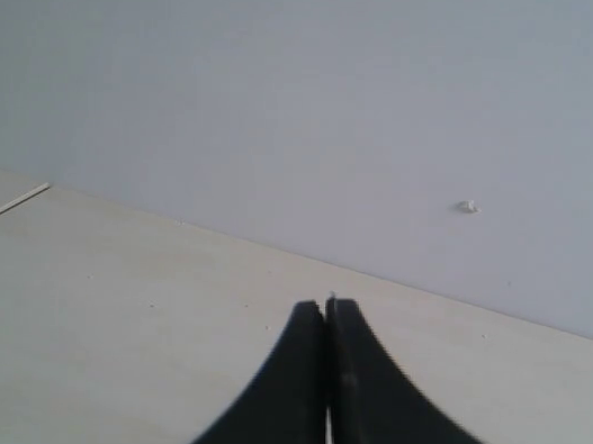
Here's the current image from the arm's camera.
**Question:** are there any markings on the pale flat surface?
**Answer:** yeah, just a few tiny dark specks scattered on it.

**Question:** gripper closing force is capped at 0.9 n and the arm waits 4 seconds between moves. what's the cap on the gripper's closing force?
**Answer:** 0.9 n

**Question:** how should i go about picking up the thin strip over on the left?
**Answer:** bring the gripper in slowly and pinch it across its narrow width, without pressing hard into the surface.

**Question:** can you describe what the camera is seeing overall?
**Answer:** it's a mostly empty pale surface that meets a plain greyish wall along a slanted line. a dark, pointed gripper sticks up from the bottom, and there's a thin pale strip at the left edge. a small whitish thing shows up against the wall on the right.

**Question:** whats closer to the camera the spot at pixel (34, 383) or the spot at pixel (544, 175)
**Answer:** The spot at pixel (34, 383)

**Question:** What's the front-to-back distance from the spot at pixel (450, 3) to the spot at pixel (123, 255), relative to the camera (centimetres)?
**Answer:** 10.6 cm

